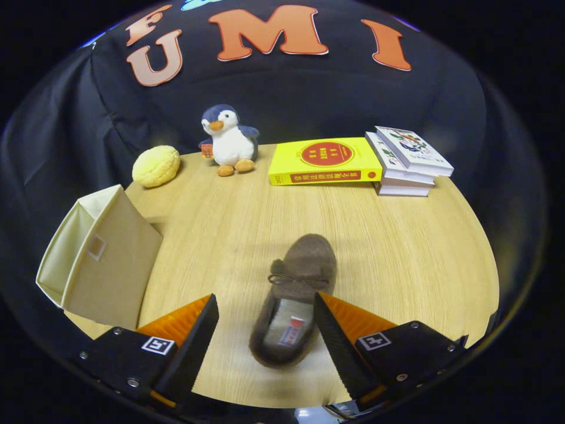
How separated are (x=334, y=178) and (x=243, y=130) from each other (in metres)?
0.28

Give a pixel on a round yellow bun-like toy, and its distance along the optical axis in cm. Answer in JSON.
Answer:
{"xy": [156, 166], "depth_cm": 47.6}

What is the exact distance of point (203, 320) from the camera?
9.7 cm

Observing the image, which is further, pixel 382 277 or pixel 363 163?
pixel 363 163

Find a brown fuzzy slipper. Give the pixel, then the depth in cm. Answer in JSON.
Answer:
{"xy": [297, 294], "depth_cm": 20.8}

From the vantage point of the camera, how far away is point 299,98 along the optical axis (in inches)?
21.51

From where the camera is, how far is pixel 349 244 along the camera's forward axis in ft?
1.11

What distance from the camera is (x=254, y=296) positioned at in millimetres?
281

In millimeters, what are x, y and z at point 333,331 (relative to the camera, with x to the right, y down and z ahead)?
(32, 78, 89)

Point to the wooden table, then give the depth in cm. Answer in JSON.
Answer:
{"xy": [400, 253], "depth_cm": 30.8}

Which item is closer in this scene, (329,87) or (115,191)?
(115,191)

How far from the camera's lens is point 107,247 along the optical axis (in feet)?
0.70

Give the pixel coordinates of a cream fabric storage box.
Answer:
(100, 259)

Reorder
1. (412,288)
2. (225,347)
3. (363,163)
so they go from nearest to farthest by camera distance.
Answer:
(225,347) → (412,288) → (363,163)

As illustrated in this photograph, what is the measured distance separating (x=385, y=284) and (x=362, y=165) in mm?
288

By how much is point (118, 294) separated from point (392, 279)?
472 millimetres

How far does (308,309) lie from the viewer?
7.59 inches

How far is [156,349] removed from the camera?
0.160 ft

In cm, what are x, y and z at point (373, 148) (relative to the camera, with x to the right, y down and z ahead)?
(25.5, -20.2, 47.0)

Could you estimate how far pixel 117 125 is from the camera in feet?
1.98

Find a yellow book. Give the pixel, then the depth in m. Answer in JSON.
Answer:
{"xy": [325, 160], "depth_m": 0.445}

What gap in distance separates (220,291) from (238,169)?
0.36 meters

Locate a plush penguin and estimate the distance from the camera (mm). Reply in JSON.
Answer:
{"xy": [229, 140], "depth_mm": 477}
